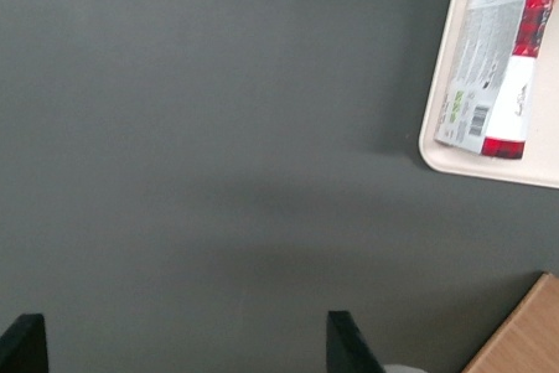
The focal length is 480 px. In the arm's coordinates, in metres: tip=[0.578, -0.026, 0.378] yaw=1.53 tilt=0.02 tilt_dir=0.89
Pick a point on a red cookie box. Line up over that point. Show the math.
Red cookie box: pixel (503, 45)
Where the gripper would land: (200, 150)
Gap right in the picture ≈ 0.284 m
Gap up in the picture ≈ 0.106 m
Picture right, in the arm's axes = (cos(yaw), sin(yaw)) = (cos(1.53), sin(1.53)) = (0.041, 0.999)
Picture up, in the arm's axes = (-sin(yaw), cos(yaw)) = (-0.999, 0.041)
Move = gap right × picture right + gap up × picture up = 0.284 × (0.041, 0.999) + 0.106 × (-0.999, 0.041) = (-0.094, 0.288) m
Target = tip + move = (0.578, -0.026) + (-0.094, 0.288) = (0.484, 0.262) m
Distance to move = √((-0.094)² + 0.288²) = 0.303 m
Already lined up (within 0.02 m)? 0.303 ≥ 0.02, so no
